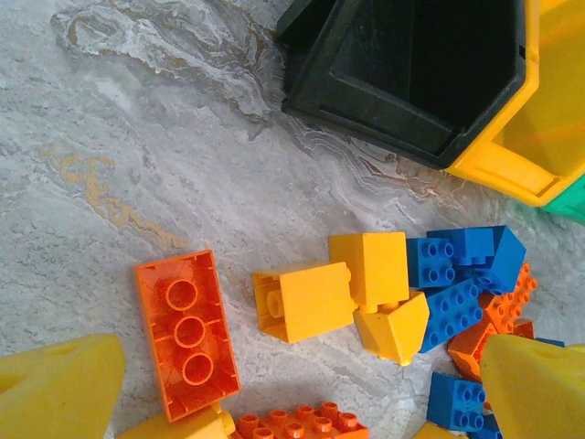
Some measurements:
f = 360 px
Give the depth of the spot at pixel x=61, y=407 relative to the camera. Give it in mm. Somewhere near 71 mm.
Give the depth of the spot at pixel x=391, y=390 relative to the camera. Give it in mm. Somewhere near 230 mm.
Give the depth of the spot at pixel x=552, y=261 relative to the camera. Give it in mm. Somewhere near 351 mm.
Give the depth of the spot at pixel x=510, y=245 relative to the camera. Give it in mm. Somewhere near 258 mm.
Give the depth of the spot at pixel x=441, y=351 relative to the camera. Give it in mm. Somewhere near 258 mm.
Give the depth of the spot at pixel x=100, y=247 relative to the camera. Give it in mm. Somewhere near 154 mm.
